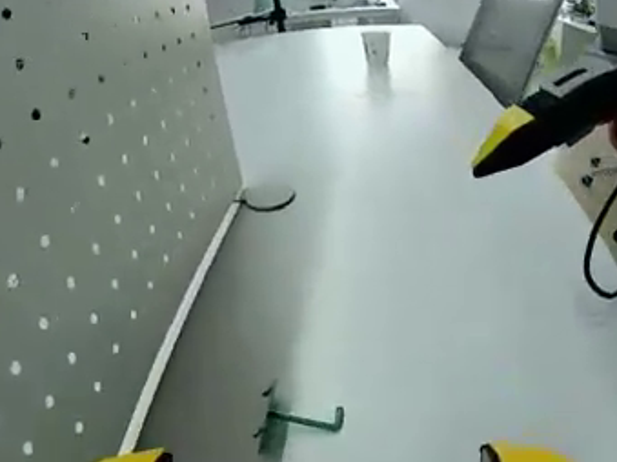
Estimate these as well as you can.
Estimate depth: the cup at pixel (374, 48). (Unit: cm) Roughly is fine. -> 83 cm
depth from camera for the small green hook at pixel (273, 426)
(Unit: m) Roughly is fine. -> 0.20 m
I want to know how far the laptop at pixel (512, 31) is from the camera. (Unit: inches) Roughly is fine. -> 31 in
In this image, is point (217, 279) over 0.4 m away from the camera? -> No
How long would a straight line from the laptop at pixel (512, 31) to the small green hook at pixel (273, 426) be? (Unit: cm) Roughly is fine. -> 100 cm
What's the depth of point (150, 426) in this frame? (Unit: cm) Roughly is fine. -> 20 cm
